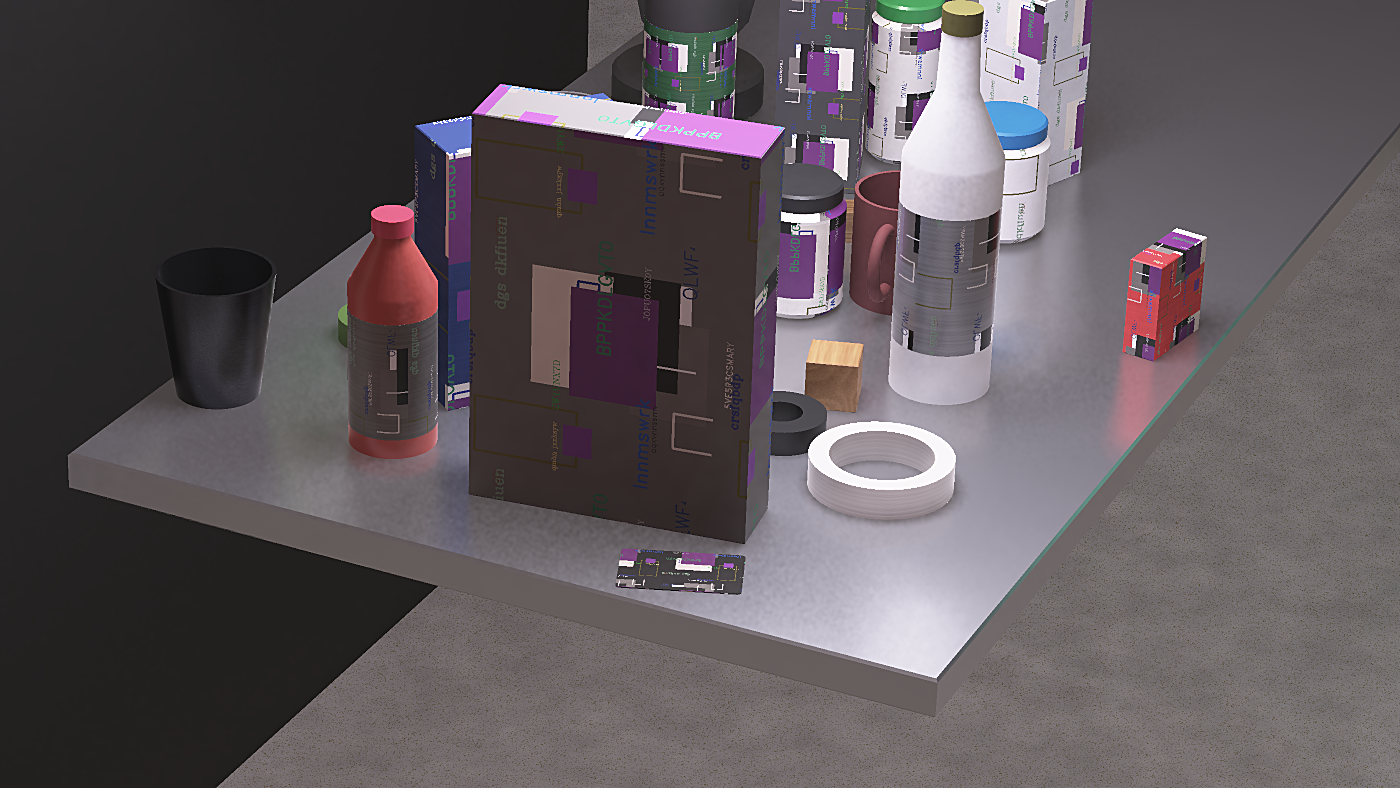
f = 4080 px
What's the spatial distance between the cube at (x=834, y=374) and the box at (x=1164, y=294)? Approx. 0.27 m
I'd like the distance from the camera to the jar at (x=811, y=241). Approx. 3.12 m
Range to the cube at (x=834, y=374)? Approx. 3.00 m
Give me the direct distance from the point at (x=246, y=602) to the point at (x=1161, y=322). Approx. 1.12 m
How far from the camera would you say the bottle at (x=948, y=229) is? Approx. 2.97 m
